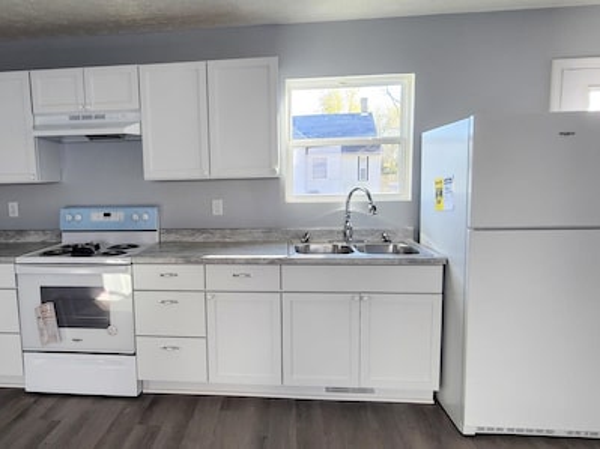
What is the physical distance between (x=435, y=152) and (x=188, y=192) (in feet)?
5.46

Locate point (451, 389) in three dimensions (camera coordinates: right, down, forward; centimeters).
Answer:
(81, 91, 238)

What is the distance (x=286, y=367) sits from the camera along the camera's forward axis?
2440 mm

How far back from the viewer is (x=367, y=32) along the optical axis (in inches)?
113

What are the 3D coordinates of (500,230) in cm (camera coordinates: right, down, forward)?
(94, 3, 214)

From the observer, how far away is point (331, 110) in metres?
2.99

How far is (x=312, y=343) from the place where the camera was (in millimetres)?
2436

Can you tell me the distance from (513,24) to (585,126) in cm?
119

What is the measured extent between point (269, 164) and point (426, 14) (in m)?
1.45

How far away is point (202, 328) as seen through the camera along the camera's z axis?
240cm

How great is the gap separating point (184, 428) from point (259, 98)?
79.1 inches

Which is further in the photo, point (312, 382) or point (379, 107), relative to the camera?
point (379, 107)

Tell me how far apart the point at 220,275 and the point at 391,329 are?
104 cm

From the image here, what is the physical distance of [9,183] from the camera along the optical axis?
8.97ft

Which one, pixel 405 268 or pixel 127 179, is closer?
pixel 405 268

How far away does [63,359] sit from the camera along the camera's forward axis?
2.36 metres

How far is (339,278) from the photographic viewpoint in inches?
94.4

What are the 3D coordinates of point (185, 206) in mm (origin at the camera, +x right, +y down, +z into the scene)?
(-863, -135, 2943)

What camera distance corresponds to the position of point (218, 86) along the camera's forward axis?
8.41 feet

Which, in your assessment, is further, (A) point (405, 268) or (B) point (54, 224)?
(B) point (54, 224)

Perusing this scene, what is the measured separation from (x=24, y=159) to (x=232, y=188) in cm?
145
